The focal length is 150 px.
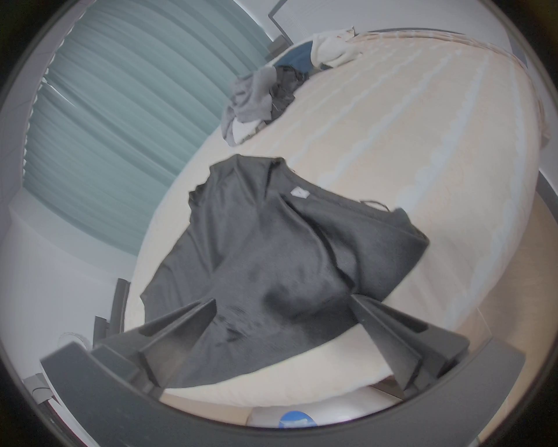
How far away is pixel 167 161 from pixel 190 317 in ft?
5.840

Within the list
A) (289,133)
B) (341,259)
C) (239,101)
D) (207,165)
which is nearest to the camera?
(341,259)

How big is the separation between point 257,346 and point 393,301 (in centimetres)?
11.1

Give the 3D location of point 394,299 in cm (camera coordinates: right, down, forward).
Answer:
(7.1, 4.6, 7.2)

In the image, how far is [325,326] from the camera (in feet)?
0.279

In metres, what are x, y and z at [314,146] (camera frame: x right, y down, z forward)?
(0.048, -0.104, 0.188)

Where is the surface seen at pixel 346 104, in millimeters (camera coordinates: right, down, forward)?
(108, -188, 187)

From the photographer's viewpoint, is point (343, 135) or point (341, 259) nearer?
point (341, 259)

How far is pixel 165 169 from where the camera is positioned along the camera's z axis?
1313 millimetres

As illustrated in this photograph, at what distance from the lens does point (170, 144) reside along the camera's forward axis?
1.186 metres

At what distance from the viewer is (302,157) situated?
0.626 ft

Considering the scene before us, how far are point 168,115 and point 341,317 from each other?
1.773 metres

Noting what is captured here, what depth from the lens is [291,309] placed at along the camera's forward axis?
104 mm

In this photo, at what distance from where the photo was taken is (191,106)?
1054 millimetres

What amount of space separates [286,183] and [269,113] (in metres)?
0.240

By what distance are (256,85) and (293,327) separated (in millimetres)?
448

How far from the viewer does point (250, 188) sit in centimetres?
22.5

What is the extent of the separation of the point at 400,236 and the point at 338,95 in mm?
283

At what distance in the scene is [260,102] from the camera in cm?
28.7

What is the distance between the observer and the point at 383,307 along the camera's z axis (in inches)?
2.44

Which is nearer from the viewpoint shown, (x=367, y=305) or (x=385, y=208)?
(x=367, y=305)

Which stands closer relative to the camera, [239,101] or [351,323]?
[351,323]

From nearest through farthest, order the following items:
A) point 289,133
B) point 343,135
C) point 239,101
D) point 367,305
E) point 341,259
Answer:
point 367,305, point 341,259, point 343,135, point 289,133, point 239,101
